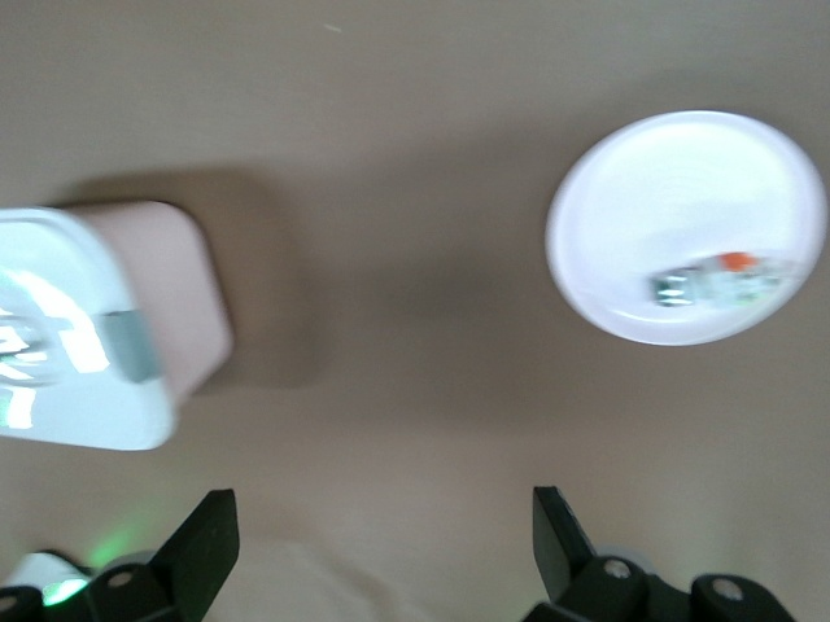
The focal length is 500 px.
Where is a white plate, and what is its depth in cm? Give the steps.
Location: (681, 188)
Endpoints: (686, 112), (686, 344)
Size in the image = 344 - 112 = 232 px
Actual size ≈ 18.3 cm
Distance = focal length × actual size / size in the image = 500 × 18.3 / 232 = 39.4 cm
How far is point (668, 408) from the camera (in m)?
0.46
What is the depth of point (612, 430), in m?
0.49
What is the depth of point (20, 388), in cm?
48.9
